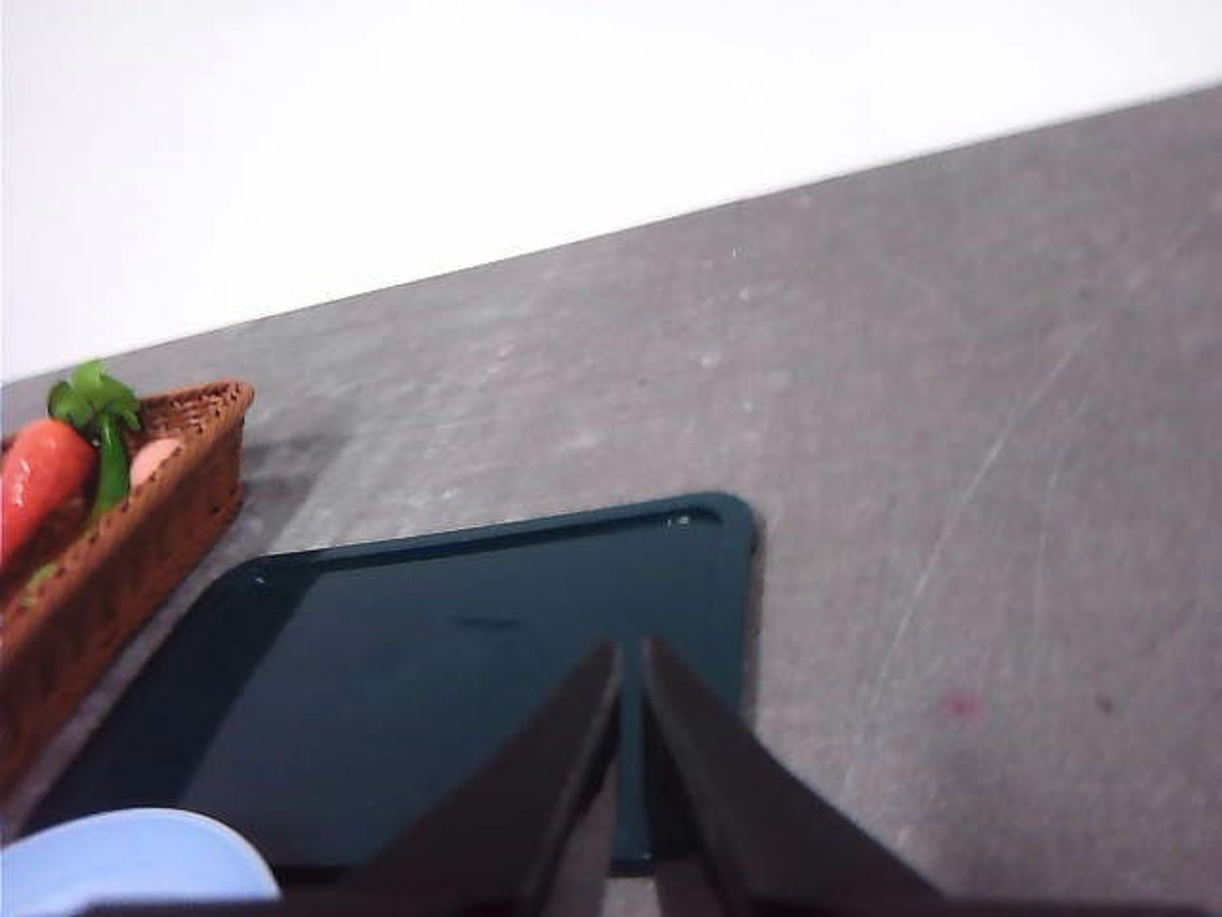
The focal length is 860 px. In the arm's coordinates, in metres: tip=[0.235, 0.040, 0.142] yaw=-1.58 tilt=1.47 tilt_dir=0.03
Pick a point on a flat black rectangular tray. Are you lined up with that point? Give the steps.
Flat black rectangular tray: at (461, 669)
Spot straight below the gripper: below the image
Offset right in the image ≈ -0.106 m
Offset up in the image ≈ 0.153 m
Image right, in the arm's axes = (cos(yaw), sin(yaw)) = (cos(-1.58), sin(-1.58)) = (-0.009, -1.000)
Image up, in the arm's axes = (-sin(yaw), cos(yaw)) = (1.000, -0.009)
Move = offset right × image right + offset up × image up = -0.106 × (-0.009, -1.000) + 0.153 × (1.000, -0.009) = (0.154, 0.105) m
New position = tip + move = (0.235, 0.040) + (0.154, 0.105) = (0.389, 0.145) m
Distance to move = √(0.154² + 0.105²) = 0.186 m
Lined up (within 0.02 m)? 0.186 ≥ 0.02, so no
